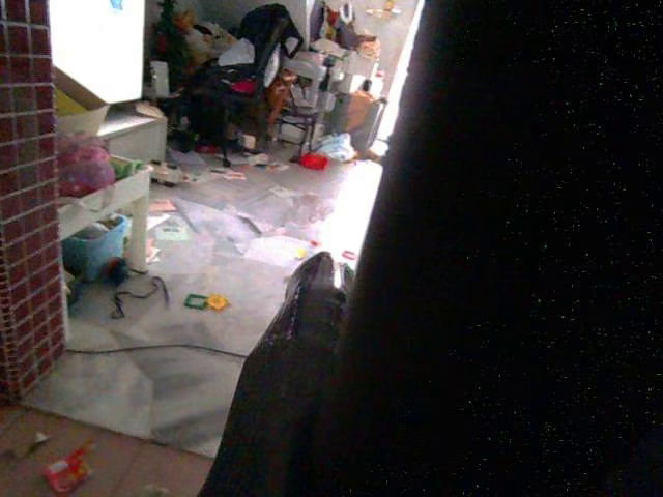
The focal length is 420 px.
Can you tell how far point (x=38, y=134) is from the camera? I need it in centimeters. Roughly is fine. 82 centimeters.
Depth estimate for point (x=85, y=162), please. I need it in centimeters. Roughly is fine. 108 centimeters.
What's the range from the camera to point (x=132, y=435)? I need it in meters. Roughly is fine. 0.97 meters.
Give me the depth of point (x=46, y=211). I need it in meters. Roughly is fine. 0.89 meters.
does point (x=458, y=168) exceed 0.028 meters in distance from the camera Yes.
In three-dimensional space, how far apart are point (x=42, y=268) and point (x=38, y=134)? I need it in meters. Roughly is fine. 0.30 meters.
